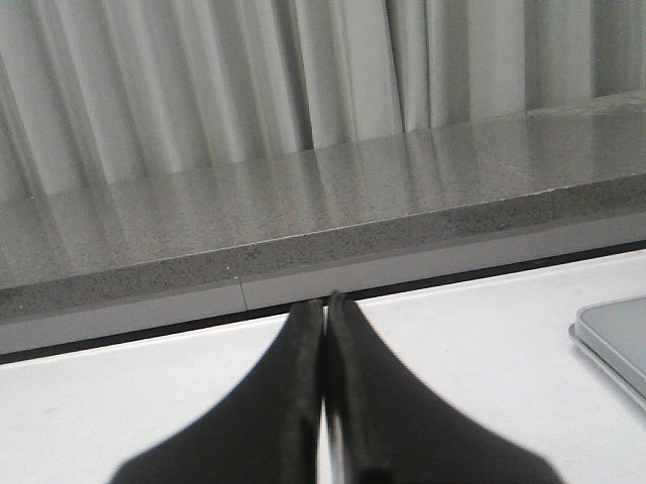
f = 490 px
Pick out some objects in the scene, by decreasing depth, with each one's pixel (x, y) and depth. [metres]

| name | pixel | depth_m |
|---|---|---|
| gray curtain | [100, 92] | 1.102 |
| gray laptop | [613, 334] | 0.390 |

